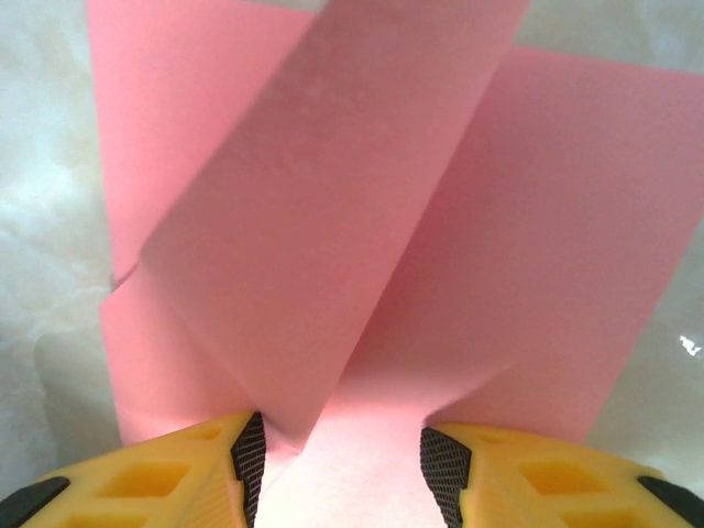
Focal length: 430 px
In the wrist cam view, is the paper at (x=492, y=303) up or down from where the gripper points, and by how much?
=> 39 mm up
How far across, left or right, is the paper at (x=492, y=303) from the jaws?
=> 21 mm to the right
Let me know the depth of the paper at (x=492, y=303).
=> approx. 66 mm
